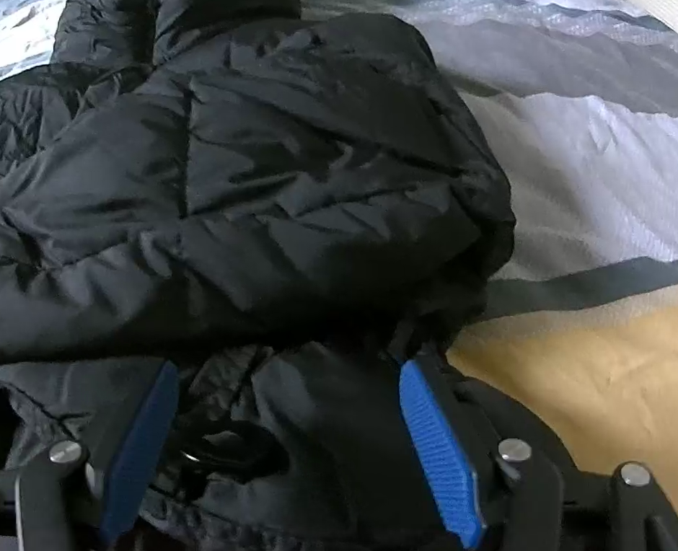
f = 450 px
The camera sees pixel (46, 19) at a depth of 56.2 centimeters.
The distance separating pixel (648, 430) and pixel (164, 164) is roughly 27.8 centimeters.
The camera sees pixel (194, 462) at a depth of 11.8 centimeters.
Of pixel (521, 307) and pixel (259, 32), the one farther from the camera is pixel (259, 32).
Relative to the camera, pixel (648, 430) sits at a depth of 18.3 centimeters.
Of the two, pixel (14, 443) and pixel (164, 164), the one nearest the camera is pixel (14, 443).
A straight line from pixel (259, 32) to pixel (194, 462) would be 32.5 centimeters long.
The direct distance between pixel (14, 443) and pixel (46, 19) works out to 77.6 centimeters.
